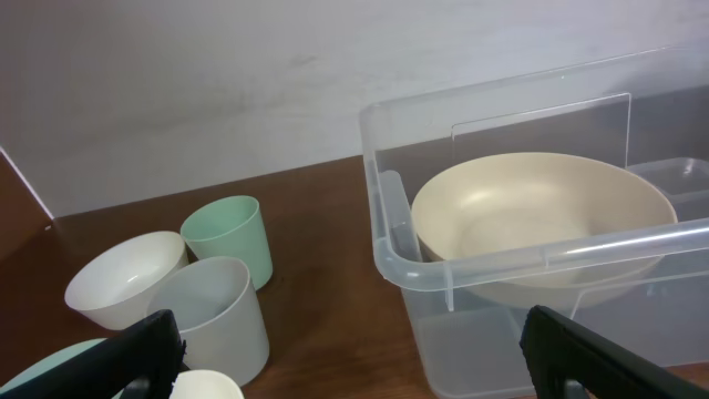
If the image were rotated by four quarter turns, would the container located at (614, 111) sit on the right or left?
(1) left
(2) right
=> (2)
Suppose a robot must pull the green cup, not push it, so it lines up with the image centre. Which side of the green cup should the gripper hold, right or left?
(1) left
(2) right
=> (2)
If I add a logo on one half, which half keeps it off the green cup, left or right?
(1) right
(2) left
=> (1)
